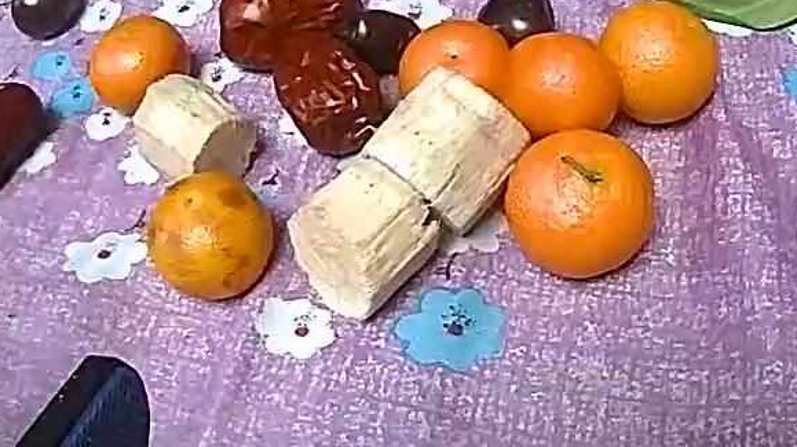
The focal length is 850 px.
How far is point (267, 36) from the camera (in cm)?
26.3
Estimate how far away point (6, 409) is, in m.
0.190
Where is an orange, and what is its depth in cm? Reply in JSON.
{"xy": [581, 191], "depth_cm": 19.7}
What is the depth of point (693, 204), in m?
0.225
